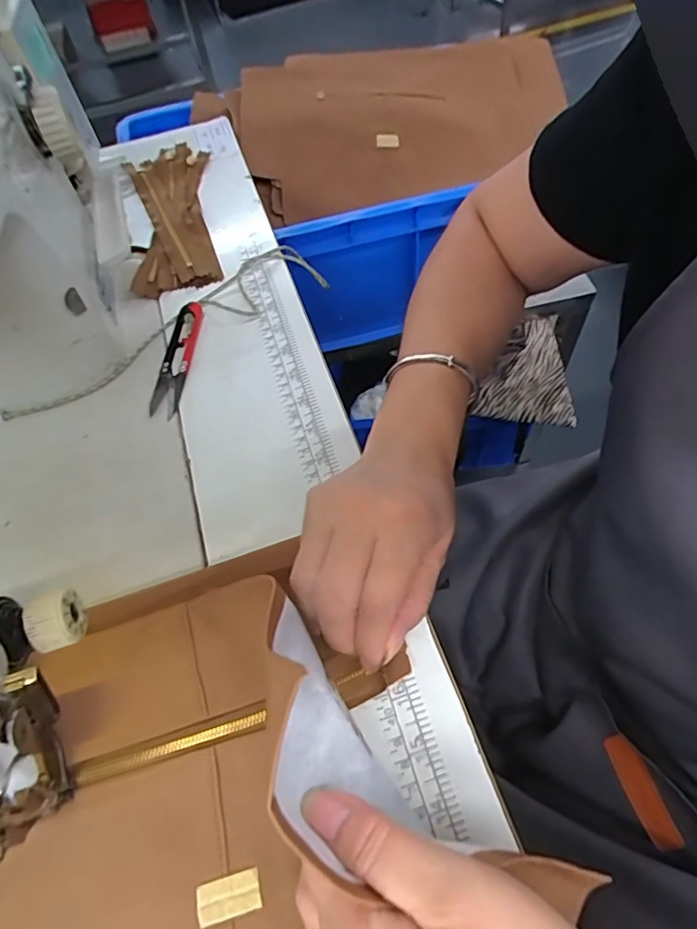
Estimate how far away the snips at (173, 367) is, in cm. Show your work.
Edge pixels: (200, 303), (168, 417)
Actual size ≈ 9.0 cm
Size in the image = √((200 − 168)² + (417 − 303)²) = 118 px
Focal length ≈ 530 px
Distance = focal length × actual size ÷ size in the image = 530 × 9.0 ÷ 118 = 40.4 cm
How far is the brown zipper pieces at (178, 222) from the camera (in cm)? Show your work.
Edge pixels: (162, 149), (178, 289)
Actual size ≈ 13.2 cm
Size in the image = √((178 − 162)² + (289 − 149)²) = 141 px
Distance = focal length × actual size ÷ size in the image = 530 × 13.2 ÷ 141 = 49.6 cm
